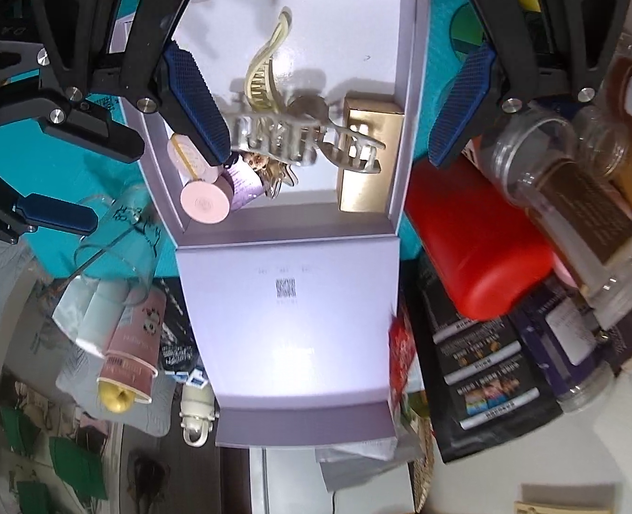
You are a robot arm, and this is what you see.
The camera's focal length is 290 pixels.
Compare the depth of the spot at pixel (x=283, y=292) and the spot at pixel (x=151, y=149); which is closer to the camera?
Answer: spot at pixel (x=151, y=149)
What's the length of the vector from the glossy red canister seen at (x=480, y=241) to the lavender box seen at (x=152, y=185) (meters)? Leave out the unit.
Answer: 0.272
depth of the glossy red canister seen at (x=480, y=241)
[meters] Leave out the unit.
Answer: 0.186
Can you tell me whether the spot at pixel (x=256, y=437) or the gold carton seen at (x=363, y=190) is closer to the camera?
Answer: gold carton seen at (x=363, y=190)
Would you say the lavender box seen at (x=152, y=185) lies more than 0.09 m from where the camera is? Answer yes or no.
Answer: yes
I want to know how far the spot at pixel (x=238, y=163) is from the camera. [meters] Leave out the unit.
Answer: 0.236
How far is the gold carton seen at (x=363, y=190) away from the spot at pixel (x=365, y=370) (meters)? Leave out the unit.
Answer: 0.204
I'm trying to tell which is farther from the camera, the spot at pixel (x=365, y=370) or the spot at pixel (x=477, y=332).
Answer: spot at pixel (x=365, y=370)
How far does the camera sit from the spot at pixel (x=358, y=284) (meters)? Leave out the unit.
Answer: 0.279
